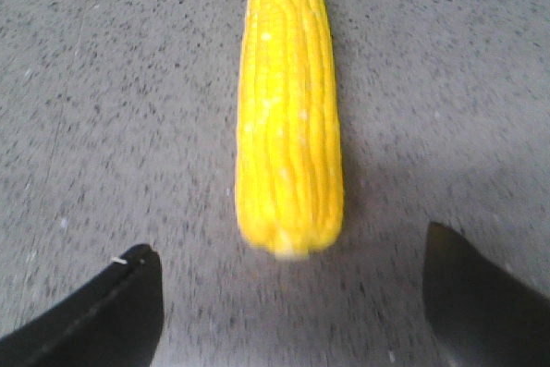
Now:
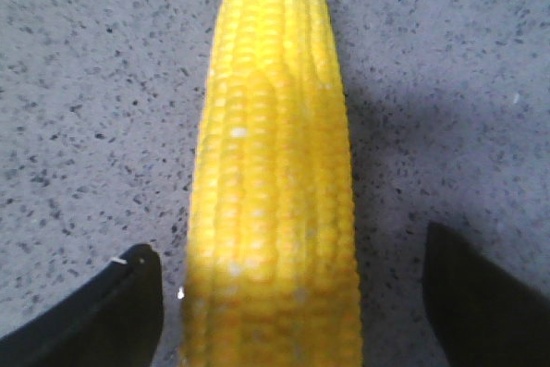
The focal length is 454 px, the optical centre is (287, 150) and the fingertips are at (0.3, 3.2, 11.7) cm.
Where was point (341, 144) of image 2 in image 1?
[326, 46]
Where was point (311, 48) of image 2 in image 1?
out of view
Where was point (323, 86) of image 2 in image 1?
[314, 14]
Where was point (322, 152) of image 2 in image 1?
[314, 47]
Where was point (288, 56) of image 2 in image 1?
out of view
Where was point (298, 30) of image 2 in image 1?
out of view
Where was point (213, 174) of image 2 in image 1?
[252, 62]
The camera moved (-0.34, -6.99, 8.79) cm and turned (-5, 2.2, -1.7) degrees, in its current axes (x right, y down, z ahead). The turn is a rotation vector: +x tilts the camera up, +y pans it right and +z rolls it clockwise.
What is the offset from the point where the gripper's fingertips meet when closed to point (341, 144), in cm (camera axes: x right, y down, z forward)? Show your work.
Same point in image 1: (326, 46)
Lens distortion: small
Without the rotation = (326, 46) rotated by (5, -2.2, 1.7) degrees = (313, 5)
Disparity in y = 5 − 144 = -139 px
Pixels from centre = 5 − 150 = -145 px
Depth = (focal length × move down − pixels from centre × move ahead) / disparity = (454 × (-6.99) − (-145) × 8.79) / (-139) = (-3173.46 − (-1274.55)) / (-139) = -1898.91 / (-139) = 13.7 cm
Right of the camera = (x − centre x) × depth / focal length = (341 − 287) × 13.7 / 454 = 1.6 cm
Down from the camera = (y − centre y) × depth / focal length = (144 − 150) × 13.7 / 454 = -0.2 cm
From the fingertips = (right, down, depth) − fingertips = (1.6, -0.2, 13.7) − (0.3, 3.2, 11.7) = (1.3, -3.4, 2.0) cm
Between the fingers? no
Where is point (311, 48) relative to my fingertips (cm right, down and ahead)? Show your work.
Same point in image 1: out of view, so can't triangulate
Depth by eye ≈ 14.2 cm
Right of the camera = (x − centre x) × depth / focal length = (311 − 287) × 14.2 / 454 = 0.8 cm
Down from the camera = (y − centre y) × depth / focal length = (48 − 150) × 14.2 / 454 = -3.2 cm
From the fingertips = (right, down, depth) − fingertips = (0.8, -3.2, 14.2) − (0.3, 3.2, 11.7) = (0.5, -6.4, 2.5) cm
Between the fingers? no
